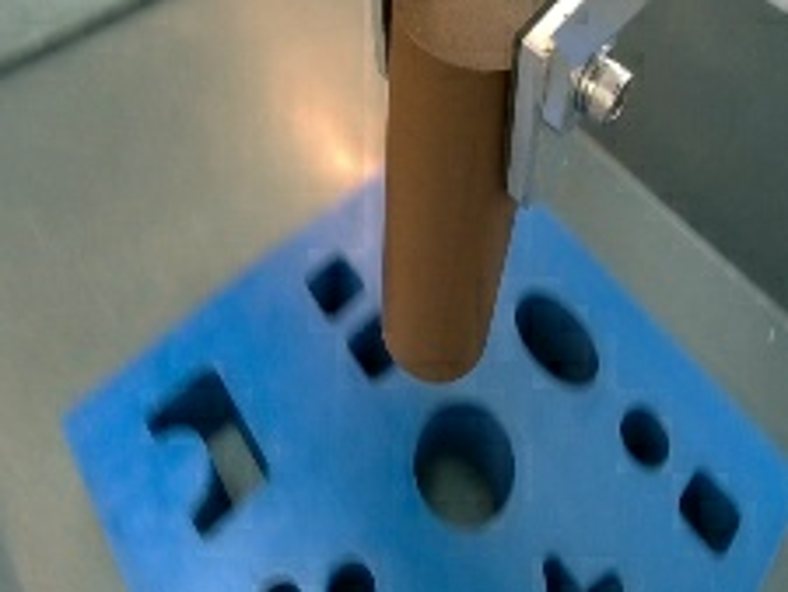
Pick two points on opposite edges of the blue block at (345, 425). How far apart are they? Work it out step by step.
Physical size ≈ 30.2 cm
Edge pixels: (68, 425), (751, 425)
Size in the image = 751 - 68 = 683 px
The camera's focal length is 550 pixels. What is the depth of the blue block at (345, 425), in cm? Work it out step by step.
Depth = focal length · physical size / size in the image = 550 · 30.2 / 683 = 24.3 cm
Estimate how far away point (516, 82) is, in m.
0.114
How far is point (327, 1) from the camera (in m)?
0.467
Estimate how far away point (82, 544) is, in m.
0.251
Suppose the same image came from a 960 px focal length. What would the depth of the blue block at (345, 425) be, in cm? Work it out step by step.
Depth = focal length · physical size / size in the image = 960 · 30.2 / 683 = 42.4 cm
